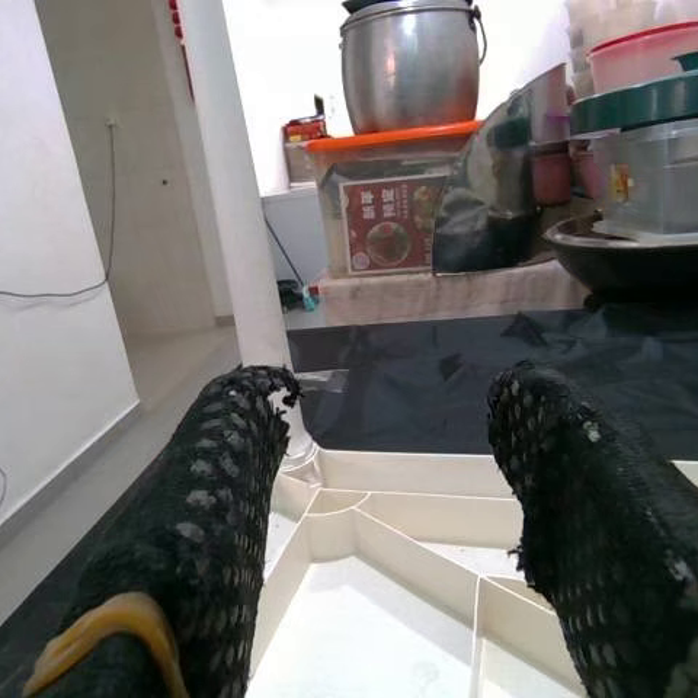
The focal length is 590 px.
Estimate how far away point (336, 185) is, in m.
1.09
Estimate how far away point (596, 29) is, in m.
1.11
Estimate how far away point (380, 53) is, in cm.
104.8
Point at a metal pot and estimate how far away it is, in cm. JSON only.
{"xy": [413, 61], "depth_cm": 103.5}
